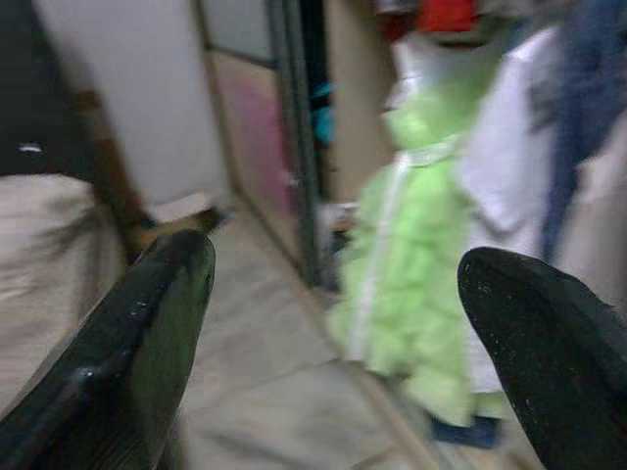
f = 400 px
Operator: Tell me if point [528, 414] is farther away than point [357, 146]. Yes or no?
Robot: No
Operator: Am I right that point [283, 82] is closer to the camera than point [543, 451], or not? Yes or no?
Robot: No
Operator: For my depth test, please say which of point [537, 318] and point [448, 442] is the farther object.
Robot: point [448, 442]
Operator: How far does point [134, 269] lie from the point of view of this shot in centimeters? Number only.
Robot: 7.4
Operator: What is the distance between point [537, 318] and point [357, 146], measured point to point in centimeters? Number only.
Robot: 85.1
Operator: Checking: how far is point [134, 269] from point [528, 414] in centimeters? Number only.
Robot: 8.0
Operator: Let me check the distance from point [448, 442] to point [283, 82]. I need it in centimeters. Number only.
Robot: 80.2
